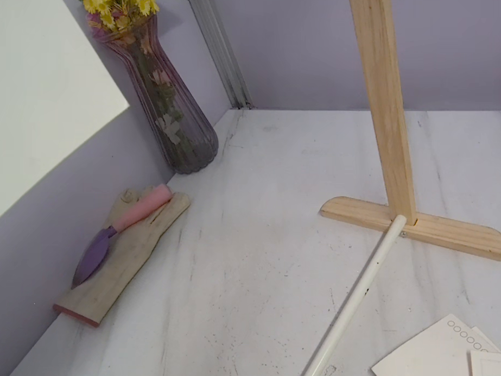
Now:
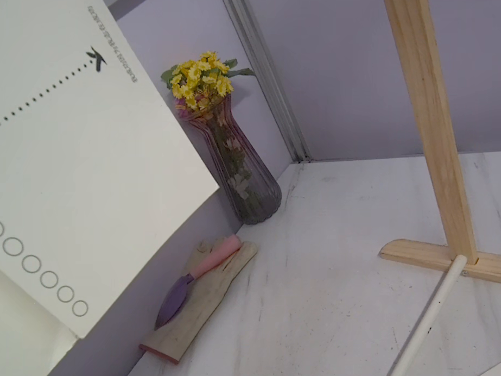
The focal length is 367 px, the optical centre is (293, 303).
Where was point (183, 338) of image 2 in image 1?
[104, 298]
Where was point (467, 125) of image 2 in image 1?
[413, 81]
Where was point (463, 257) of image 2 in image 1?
[402, 218]
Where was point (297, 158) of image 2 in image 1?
[236, 104]
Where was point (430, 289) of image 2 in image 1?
[369, 249]
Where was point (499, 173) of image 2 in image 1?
[441, 133]
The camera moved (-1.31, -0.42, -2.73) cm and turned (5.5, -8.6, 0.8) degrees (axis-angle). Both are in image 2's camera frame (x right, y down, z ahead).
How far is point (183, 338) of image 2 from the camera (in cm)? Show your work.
Same point in image 1: (104, 298)
Lens distortion: small
With the camera's turn undone = (104, 298) rotated by (-5.5, 8.6, -0.8) degrees = (169, 335)
Parallax in x = 169 - 183 = -14 px
Pixels from centre = 169 - 293 = -124 px
Depth = (focal length * move right - pixels from centre * move ahead) / parallax = (367 * (-1.31) - (-124) * (-2.73)) / (-14) = (-480.77 - 338.52) / (-14) = -819.29 / (-14) = 58.5 cm
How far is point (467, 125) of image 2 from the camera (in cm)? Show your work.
Same point in image 1: (413, 81)
Lens distortion: small, but non-square pixels can throw off triangulation
Estimated depth: about 61.9 cm
